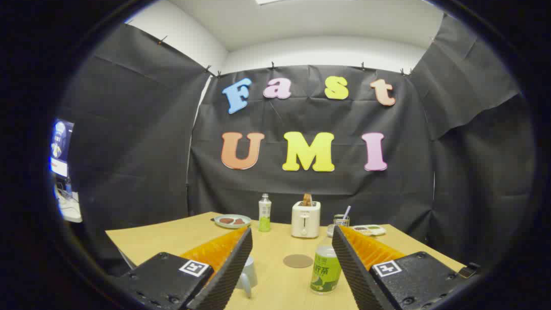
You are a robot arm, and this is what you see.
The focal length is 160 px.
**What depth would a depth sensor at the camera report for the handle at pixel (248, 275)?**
24.7 centimeters

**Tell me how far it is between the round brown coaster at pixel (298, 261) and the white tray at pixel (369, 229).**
43.4 centimeters

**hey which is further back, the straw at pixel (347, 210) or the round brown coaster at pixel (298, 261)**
the straw

